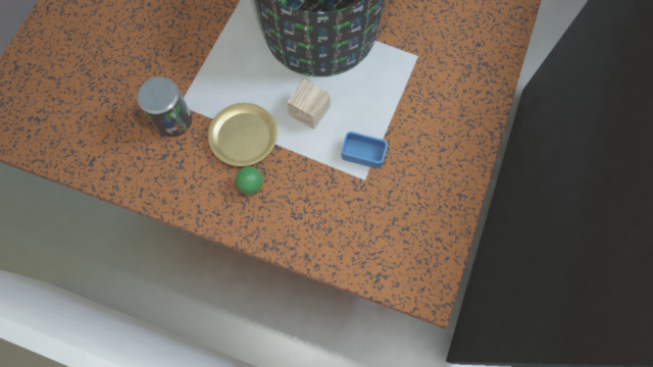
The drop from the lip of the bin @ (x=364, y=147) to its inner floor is 2.7 centimetres.
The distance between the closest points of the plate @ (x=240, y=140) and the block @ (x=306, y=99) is 3.2 centimetres.
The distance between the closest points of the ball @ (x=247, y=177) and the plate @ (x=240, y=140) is 0.9 centimetres.
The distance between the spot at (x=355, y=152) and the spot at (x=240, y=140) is 22.4 centimetres.
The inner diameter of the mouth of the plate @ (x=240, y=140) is 12.6 centimetres.
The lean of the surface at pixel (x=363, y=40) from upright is 3 degrees.
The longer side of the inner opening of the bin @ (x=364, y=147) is 7.4 centimetres.
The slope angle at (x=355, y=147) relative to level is 0 degrees.
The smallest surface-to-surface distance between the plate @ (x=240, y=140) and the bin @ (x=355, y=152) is 12.6 centimetres.
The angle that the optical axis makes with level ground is 71 degrees.
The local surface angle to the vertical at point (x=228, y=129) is 90 degrees.
